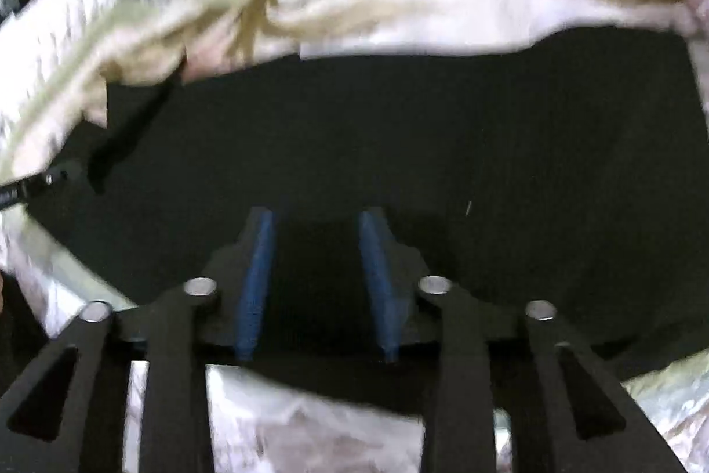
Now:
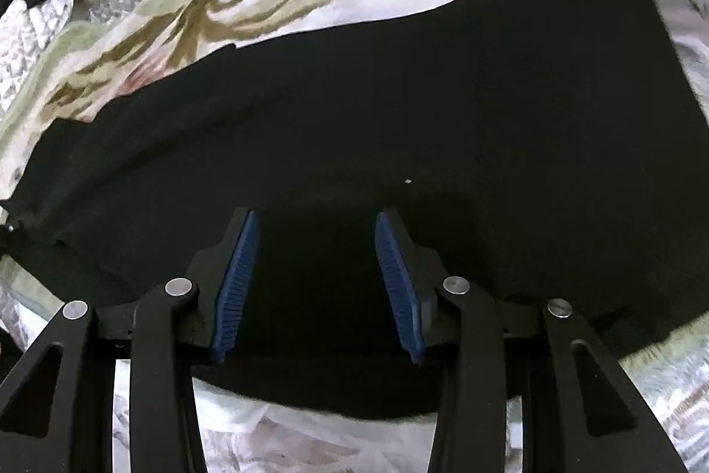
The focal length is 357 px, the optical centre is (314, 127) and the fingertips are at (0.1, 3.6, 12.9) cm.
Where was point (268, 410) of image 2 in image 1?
[302, 403]
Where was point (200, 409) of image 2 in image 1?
[224, 404]
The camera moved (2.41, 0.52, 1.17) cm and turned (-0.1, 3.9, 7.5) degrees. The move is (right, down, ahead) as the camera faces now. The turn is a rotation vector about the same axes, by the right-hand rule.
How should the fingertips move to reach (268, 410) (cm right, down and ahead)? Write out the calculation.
Match in image 1: (302, 403)
Lens distortion: too large to triangulate
Depth ≈ 12.7 cm
Right of the camera ≈ -2.2 cm
Down from the camera ≈ 13.2 cm
From the fingertips = (right, down, depth) − fingertips = (-2.2, 13.2, 12.7) − (0.1, 3.6, 12.9) = (-2.3, 9.6, -0.2) cm
Would closing now pinch that exact spot? no
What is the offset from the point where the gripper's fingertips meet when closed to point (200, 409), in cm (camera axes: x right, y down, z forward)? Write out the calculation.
Match in image 1: (224, 404)
Lens distortion: too large to triangulate
Depth ≈ 13.3 cm
Right of the camera ≈ -5.8 cm
Down from the camera ≈ 14.4 cm
From the fingertips = (right, down, depth) − fingertips = (-5.8, 14.4, 13.3) − (0.1, 3.6, 12.9) = (-5.9, 10.8, 0.4) cm
Would closing now pinch that exact spot? no
